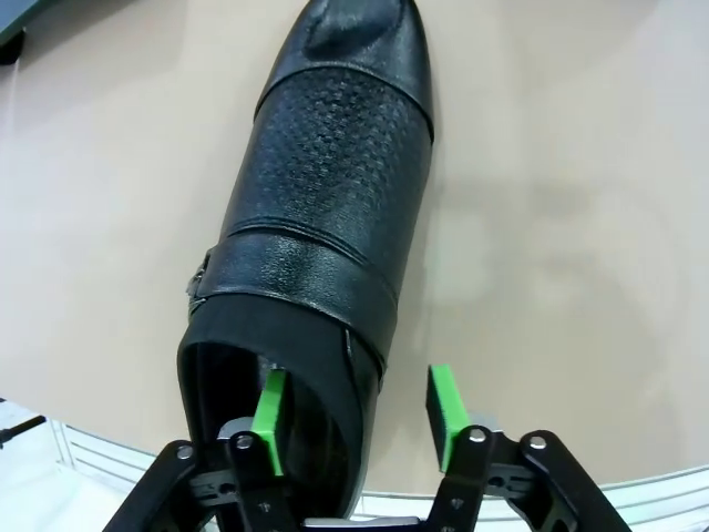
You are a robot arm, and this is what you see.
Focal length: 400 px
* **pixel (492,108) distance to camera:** 0.173 m
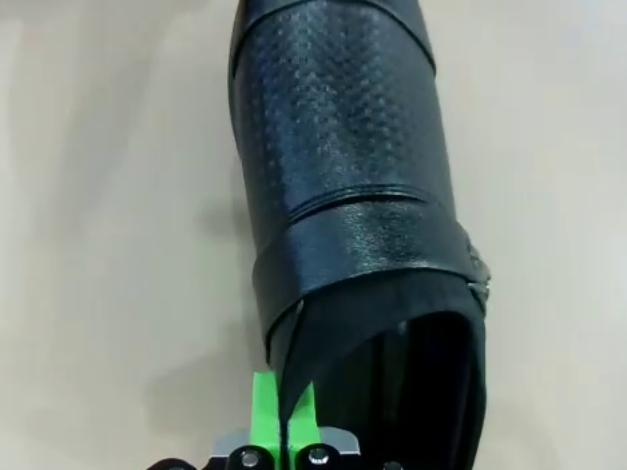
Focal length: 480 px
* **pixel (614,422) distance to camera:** 0.261 m
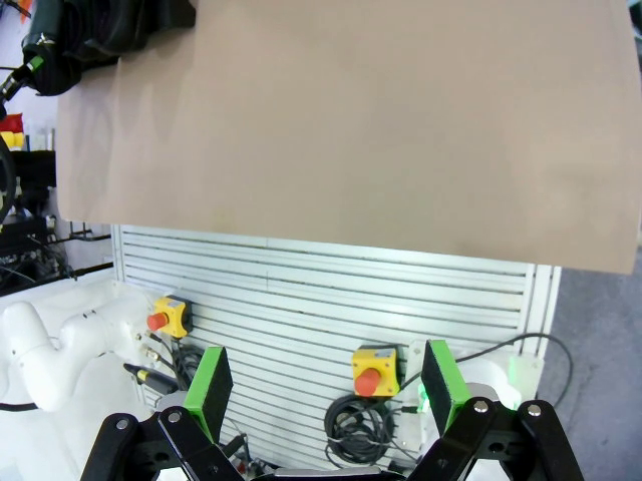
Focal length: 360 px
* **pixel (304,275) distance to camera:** 0.678 m
